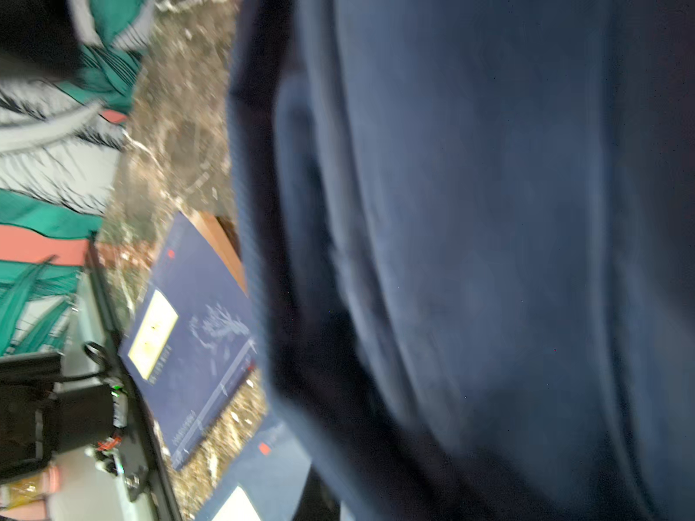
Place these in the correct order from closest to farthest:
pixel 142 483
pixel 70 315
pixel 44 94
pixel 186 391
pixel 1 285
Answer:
pixel 186 391, pixel 142 483, pixel 44 94, pixel 1 285, pixel 70 315

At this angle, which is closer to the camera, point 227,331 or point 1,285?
point 227,331

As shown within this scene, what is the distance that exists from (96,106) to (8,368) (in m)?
0.487

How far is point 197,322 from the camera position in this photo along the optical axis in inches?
9.56

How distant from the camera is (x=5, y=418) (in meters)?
0.263

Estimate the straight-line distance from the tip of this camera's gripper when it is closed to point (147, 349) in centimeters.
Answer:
27.7

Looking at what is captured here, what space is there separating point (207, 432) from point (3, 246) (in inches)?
19.42

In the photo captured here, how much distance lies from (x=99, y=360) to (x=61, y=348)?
1.116 ft

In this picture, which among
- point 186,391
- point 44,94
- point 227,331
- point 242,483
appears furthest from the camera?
point 44,94

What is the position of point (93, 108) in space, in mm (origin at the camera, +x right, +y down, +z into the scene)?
(-377, -211, 436)

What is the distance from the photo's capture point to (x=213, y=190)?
27.0 cm

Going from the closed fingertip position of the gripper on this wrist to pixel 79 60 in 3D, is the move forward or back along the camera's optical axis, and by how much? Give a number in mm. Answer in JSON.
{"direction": "back", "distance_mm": 19}

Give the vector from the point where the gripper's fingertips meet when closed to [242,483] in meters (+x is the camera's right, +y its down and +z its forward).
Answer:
(-0.068, 0.086, 0.096)

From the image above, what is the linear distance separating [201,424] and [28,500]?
64.3 cm

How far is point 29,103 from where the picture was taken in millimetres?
392

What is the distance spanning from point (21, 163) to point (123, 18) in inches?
9.48

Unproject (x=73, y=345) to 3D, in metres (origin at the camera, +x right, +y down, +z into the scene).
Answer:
(-0.516, 0.149, 0.539)

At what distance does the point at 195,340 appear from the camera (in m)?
0.245

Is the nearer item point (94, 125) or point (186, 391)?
point (186, 391)

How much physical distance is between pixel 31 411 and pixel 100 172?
355 millimetres

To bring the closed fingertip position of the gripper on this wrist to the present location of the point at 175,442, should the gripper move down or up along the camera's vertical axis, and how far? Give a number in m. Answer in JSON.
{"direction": "down", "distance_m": 0.105}

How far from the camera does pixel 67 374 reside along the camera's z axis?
55.4 centimetres

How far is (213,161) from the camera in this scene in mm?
274

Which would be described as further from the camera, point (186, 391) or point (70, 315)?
point (70, 315)

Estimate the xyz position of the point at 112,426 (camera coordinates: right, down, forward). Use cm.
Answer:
(-27.7, 18.3, 33.4)

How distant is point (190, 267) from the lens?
242 millimetres

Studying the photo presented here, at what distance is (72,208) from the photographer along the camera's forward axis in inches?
19.10
